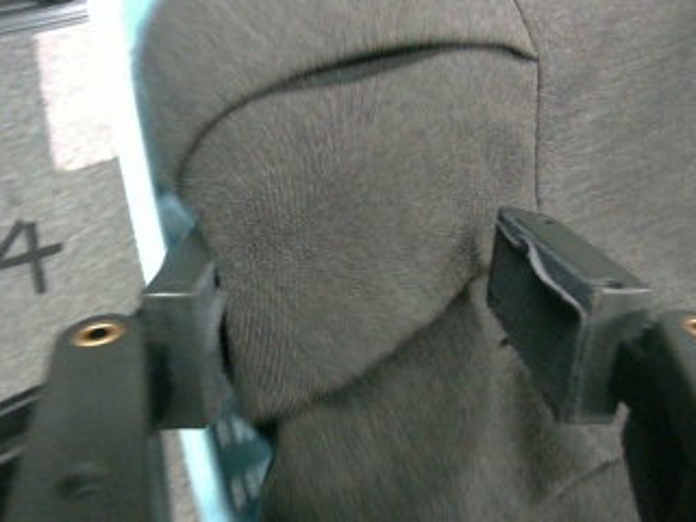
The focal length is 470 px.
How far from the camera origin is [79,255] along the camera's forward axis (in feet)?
2.876

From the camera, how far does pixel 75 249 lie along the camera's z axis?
881 mm

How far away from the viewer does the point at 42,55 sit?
100.8cm

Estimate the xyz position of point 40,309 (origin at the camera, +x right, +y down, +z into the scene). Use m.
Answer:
(-0.561, 0.089, 0.844)

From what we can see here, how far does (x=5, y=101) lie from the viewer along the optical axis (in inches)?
38.19

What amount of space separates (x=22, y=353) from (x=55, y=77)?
1.931ft

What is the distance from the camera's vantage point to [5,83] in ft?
3.224

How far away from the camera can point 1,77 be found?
3.235ft

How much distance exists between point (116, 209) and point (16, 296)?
0.236m

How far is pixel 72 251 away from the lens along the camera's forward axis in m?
0.880

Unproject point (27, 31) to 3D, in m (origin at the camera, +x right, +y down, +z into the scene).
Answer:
(-0.712, -0.509, 1.026)

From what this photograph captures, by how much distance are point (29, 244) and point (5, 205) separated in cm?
10.1

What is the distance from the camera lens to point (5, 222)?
2.928 ft

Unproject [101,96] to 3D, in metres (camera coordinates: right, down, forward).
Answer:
(-0.525, -0.349, 0.988)

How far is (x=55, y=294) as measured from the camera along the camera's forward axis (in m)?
0.853
